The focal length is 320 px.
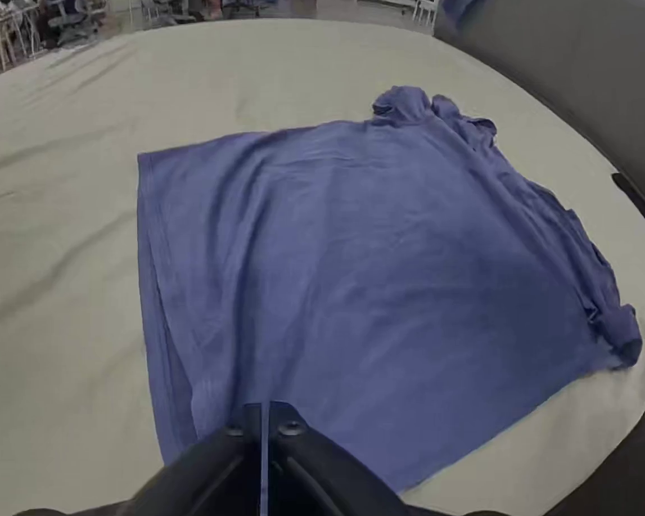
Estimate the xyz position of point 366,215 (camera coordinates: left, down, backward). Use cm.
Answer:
(-4.7, -4.4, -33.6)

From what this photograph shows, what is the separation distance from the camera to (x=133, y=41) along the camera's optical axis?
768 millimetres

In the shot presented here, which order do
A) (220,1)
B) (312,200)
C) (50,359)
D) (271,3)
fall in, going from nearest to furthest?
(50,359), (312,200), (220,1), (271,3)

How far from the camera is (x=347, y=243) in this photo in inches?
12.09

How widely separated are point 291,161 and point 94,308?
0.892ft

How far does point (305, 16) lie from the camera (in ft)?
12.297

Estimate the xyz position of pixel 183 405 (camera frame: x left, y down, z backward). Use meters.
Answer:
(0.094, 0.104, -0.193)

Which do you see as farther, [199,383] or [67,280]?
[67,280]

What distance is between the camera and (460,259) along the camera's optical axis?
10.71 inches

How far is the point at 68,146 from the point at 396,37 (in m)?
1.145

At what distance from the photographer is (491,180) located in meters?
0.404

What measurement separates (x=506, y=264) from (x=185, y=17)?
4.190 m

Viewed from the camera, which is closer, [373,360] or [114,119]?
[373,360]

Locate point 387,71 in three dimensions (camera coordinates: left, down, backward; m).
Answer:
(-0.170, -0.438, -0.680)

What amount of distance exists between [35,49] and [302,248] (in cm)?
524.3

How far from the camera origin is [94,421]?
17.1cm

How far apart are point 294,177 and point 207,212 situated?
108mm

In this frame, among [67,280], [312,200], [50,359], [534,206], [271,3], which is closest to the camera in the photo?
[50,359]

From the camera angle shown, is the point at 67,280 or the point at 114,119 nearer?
the point at 67,280

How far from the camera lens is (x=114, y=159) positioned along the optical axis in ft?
1.161

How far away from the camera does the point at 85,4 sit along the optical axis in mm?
2494

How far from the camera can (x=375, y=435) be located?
0.174 m

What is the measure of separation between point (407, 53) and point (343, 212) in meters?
0.813
